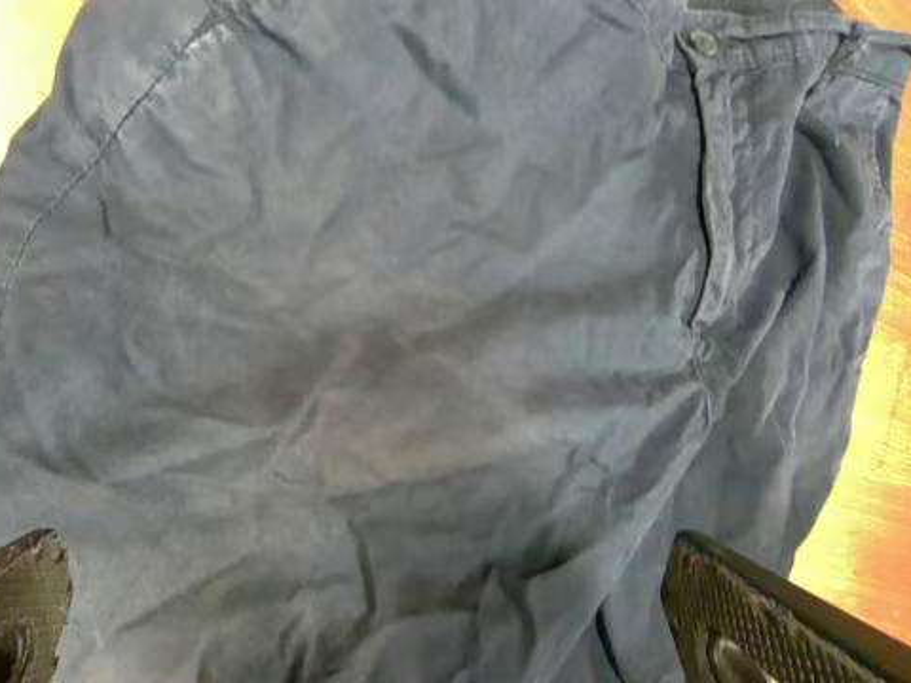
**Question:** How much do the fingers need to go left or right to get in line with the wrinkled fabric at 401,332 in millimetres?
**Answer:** Roughly 13 millimeters to the right for the wrinkled fabric at 401,332.

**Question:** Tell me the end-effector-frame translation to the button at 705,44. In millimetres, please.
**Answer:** You'd move 183 millimeters to the right, 72 millimeters up and 302 millimeters forward.

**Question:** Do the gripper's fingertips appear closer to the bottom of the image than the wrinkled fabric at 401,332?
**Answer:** Yes.

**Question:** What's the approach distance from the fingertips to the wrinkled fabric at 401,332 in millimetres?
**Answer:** The wrinkled fabric at 401,332 is 169 millimeters ahead.

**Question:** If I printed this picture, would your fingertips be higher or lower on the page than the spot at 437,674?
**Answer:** The fingertips are higher in the picture.

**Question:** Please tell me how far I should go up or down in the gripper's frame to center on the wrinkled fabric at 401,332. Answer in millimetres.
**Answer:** In the gripper frame, the vertical correction needed to align with the wrinkled fabric at 401,332 is 40 millimeters down.

